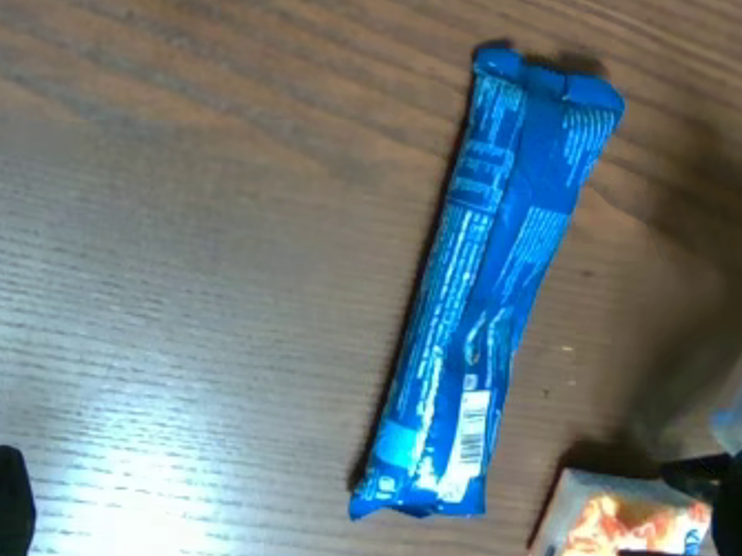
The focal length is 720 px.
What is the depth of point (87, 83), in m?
0.248
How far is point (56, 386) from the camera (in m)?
0.269
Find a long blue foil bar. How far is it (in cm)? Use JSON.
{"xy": [543, 120], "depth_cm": 26.9}
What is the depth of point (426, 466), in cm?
28.7
